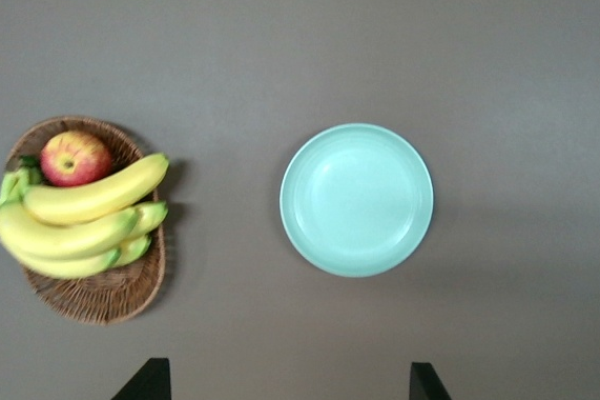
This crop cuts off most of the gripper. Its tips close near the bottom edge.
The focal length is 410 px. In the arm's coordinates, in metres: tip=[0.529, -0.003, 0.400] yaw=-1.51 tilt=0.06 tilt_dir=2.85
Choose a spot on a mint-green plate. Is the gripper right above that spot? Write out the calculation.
Mint-green plate: pixel (356, 188)
Spot straight below the gripper: (315, 234)
Offset right in the picture ≈ 0.057 m
Offset up in the picture ≈ 0.060 m
Picture right, in the arm's axes = (cos(yaw), sin(yaw)) = (cos(-1.51), sin(-1.51)) = (0.061, -0.998)
Picture up, in the arm's axes = (-sin(yaw), cos(yaw)) = (0.998, 0.061)
Move = offset right · picture right + offset up · picture up = 0.057 · (0.061, -0.998) + 0.060 · (0.998, 0.061) = (0.063, -0.053) m
Target = tip + move = (0.529, -0.003) + (0.063, -0.053) = (0.592, -0.056) m
Distance to move = √(0.063² + (-0.053)²) = 0.082 m
Lined up (within 0.02 m)? 0.082 ≥ 0.02, so no
